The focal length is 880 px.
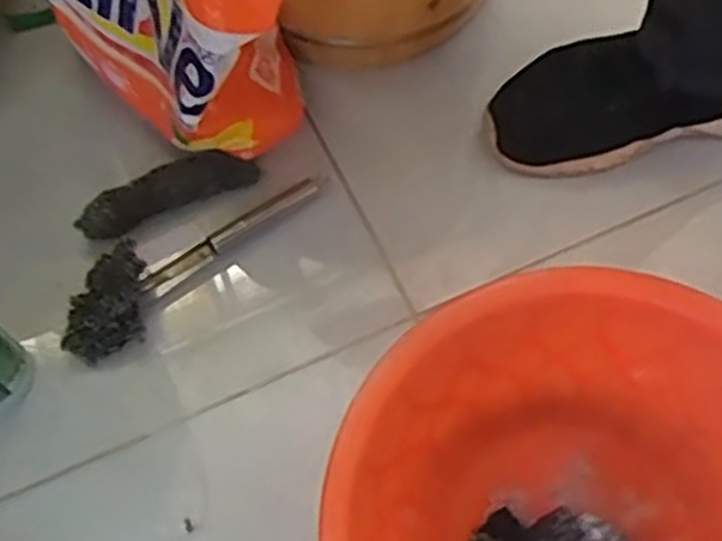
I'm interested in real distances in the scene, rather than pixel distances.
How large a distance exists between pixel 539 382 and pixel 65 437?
37.6 centimetres

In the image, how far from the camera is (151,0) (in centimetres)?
64.5

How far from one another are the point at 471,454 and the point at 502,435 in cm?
3.0

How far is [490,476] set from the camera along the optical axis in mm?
678

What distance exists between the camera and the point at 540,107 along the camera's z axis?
30.77 inches

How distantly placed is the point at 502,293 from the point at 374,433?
0.437ft

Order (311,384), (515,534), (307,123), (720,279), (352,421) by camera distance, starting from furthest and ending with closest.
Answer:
(720,279) > (307,123) > (311,384) > (515,534) > (352,421)

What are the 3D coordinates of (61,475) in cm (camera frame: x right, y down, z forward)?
(-23.0, 15.8, 67.9)

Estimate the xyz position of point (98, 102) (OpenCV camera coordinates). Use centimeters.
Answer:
(-24.6, -15.8, 82.7)

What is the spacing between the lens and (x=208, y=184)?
770mm

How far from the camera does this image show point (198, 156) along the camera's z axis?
76.2 centimetres

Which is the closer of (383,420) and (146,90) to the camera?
(383,420)

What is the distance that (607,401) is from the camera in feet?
2.317

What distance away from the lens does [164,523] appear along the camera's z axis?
2.237 ft

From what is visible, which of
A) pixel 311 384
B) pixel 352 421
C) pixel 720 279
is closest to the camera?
pixel 352 421

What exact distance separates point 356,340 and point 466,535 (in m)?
0.176

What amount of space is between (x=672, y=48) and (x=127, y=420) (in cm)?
52.6

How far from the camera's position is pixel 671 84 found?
29.65 inches

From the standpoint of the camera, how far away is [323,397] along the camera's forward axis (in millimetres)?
718

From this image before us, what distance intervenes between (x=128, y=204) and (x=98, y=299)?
0.092 metres

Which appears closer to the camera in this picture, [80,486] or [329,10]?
[80,486]

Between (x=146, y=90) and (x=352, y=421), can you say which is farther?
(x=146, y=90)

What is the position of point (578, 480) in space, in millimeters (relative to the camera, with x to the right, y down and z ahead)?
(167, 161, 676)
